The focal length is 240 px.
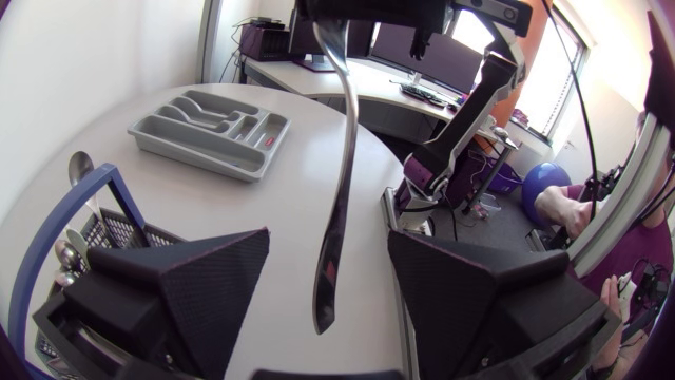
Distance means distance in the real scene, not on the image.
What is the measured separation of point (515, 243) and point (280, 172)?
2.28 meters

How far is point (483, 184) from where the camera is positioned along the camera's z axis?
65.36 inches

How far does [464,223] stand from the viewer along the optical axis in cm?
172.6

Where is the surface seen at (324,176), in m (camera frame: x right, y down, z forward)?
(-0.007, 0.011, 0.549)

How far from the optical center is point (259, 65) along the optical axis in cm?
117.5

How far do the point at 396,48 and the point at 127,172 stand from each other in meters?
1.73

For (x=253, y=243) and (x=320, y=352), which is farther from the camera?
(x=320, y=352)

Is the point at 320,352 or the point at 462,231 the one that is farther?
the point at 462,231

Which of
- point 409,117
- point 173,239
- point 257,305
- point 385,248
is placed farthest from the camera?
point 409,117

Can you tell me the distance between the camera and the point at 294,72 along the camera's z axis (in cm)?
119.4

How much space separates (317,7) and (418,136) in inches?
107.80

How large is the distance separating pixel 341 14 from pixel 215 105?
676 millimetres

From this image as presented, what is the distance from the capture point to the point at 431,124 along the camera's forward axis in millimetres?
2166

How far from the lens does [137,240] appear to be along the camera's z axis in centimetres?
19.2

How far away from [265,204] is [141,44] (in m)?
0.81

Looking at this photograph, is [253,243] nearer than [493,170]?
Yes

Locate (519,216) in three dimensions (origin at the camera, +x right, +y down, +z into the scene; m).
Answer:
(2.177, 0.508, 2.038)

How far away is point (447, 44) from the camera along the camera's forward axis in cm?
150.0

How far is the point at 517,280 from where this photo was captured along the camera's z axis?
40 mm

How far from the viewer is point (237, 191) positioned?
44.2 cm

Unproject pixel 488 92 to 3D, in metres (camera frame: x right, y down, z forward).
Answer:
(0.286, -0.142, 0.338)

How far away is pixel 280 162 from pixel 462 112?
15.92 inches

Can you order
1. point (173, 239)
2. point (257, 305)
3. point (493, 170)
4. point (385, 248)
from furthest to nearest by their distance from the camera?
point (493, 170) → point (385, 248) → point (257, 305) → point (173, 239)
